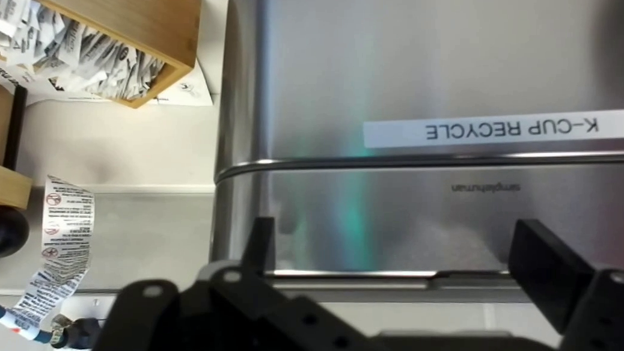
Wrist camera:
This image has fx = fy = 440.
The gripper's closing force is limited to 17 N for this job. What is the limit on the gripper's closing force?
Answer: 17 N
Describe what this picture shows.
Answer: A robot's black gripper is in front of a shiny metal bin that appears upside down, with a wooden box of paper scraps and a long printed tag off to the left.
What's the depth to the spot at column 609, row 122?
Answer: 7.2 in
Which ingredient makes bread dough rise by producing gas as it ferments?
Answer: Yeast
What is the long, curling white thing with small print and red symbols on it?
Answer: It is a printed warning tag or label.
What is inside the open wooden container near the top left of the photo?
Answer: A lot of small pieces of white printed paper are in the wooden container.
